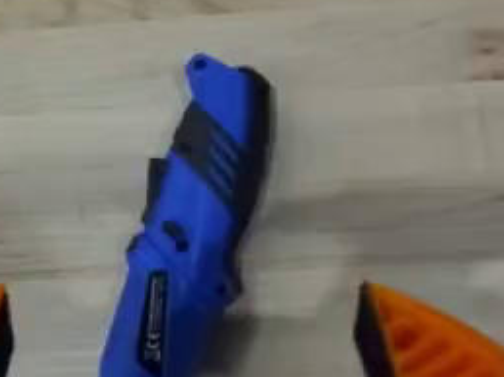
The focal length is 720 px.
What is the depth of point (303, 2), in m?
0.370
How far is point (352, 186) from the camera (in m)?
0.366
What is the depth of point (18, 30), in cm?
38.9
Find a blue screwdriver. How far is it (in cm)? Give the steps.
Pixel: (206, 180)
Edge pixels: (128, 271), (238, 298)
Apparent span = √((238 - 128)² + (298 - 271)²) = 113 px
Real span ≈ 5.6 cm
Distance = focal length · real span / apparent span = 720 · 5.6 / 113 = 35.7 cm
